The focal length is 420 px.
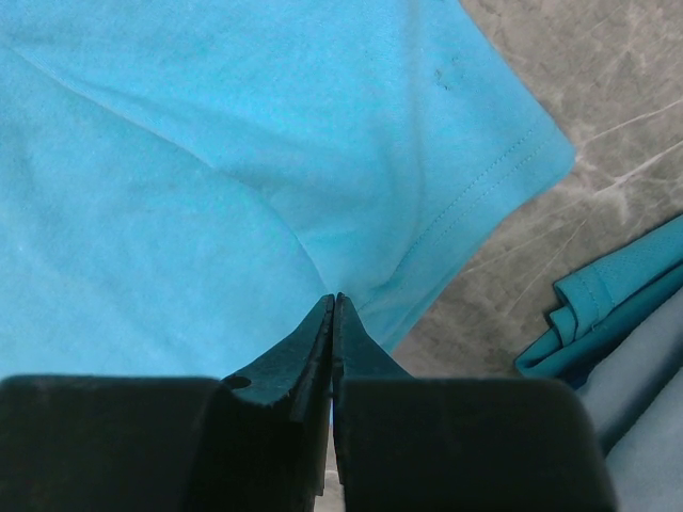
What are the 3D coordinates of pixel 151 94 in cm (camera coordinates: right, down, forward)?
(-6.4, -5.1, 13.4)

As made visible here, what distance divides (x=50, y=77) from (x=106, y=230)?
0.168 ft

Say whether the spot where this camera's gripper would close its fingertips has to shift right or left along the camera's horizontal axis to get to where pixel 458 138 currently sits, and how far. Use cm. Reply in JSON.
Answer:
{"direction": "right", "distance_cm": 4.5}

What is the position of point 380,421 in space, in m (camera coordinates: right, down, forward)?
(0.002, 0.013, 0.032)

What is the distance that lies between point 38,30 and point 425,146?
4.97 inches

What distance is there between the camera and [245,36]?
13.2 centimetres

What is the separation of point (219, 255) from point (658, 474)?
0.170 metres

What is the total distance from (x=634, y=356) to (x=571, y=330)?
0.032 meters

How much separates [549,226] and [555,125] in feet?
0.152

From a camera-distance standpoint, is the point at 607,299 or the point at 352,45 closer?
the point at 352,45

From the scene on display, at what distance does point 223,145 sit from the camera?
0.466 feet

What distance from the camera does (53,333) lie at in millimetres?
161

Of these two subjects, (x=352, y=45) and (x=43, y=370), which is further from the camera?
(x=43, y=370)

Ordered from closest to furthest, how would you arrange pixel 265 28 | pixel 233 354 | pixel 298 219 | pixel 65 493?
pixel 65 493, pixel 265 28, pixel 298 219, pixel 233 354

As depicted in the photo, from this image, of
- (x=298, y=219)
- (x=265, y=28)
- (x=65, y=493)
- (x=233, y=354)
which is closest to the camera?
(x=65, y=493)

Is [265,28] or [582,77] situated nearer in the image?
[265,28]

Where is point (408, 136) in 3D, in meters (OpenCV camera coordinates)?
(0.021, -0.042, 0.150)

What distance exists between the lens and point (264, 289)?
0.553 ft

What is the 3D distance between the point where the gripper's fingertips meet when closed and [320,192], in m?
0.041

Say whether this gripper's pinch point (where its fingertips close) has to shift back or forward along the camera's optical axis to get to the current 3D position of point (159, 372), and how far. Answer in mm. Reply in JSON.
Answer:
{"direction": "forward", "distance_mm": 27}

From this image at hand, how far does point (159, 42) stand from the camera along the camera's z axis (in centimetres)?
12.9

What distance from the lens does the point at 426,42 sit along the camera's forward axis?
0.140 m

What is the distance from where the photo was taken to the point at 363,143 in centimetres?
14.9

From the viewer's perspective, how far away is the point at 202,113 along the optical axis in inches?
5.45

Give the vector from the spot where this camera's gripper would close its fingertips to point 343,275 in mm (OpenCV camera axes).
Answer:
(3, -10, 15)

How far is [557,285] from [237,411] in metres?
0.184

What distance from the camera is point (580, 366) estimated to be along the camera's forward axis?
0.191 m
